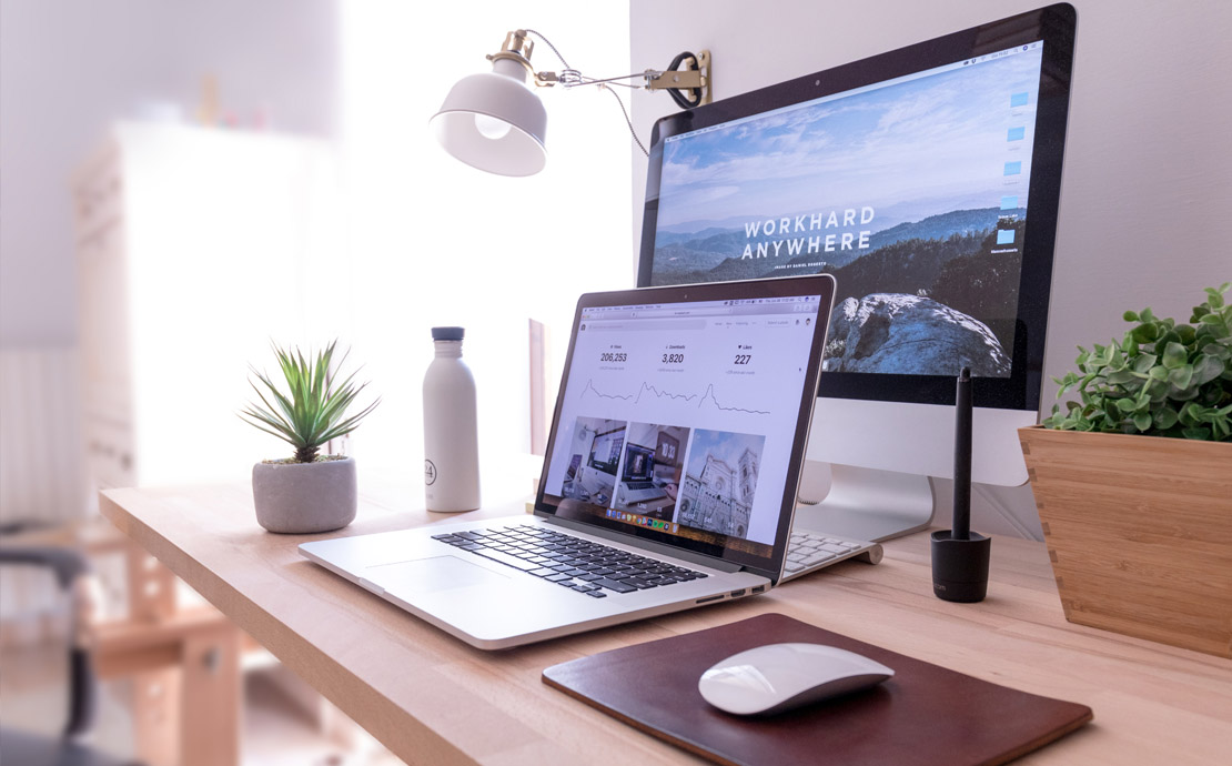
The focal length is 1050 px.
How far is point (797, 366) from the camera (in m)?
0.80
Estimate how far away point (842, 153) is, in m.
0.97
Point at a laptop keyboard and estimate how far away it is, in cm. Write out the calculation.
Pixel: (568, 560)
Opposite edges: (435, 535), (704, 576)
Size in the image = sqrt((704 - 435)^2 + (576 - 535)^2) = 272 px
Physical size: about 20.9 cm
Distance from the camera = focal length * physical size / size in the image = 1050 * 20.9 / 272 = 80.7 cm
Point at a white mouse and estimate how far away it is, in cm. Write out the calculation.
Pixel: (786, 676)
Opposite edges: (697, 688), (889, 668)
Size in the image = sqrt((889 - 697)^2 + (688 - 668)^2) = 193 px
Physical size: about 10.2 cm
Distance from the camera = focal length * physical size / size in the image = 1050 * 10.2 / 193 = 55.5 cm
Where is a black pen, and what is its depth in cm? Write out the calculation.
Pixel: (962, 457)
Opposite edges: (961, 538), (963, 368)
Size in the image = sqrt((963 - 961)^2 + (538 - 368)^2) = 170 px
Physical size: about 12.2 cm
Distance from the camera = focal length * physical size / size in the image = 1050 * 12.2 / 170 = 75.4 cm
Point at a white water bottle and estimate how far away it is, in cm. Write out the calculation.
Pixel: (451, 429)
Opposite edges: (446, 328), (454, 510)
Size in the image = sqrt((454 - 446)^2 + (510 - 328)^2) = 182 px
Physical size: about 18.6 cm
Distance from the camera = focal length * physical size / size in the image = 1050 * 18.6 / 182 = 107.3 cm
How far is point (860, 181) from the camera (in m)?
0.96
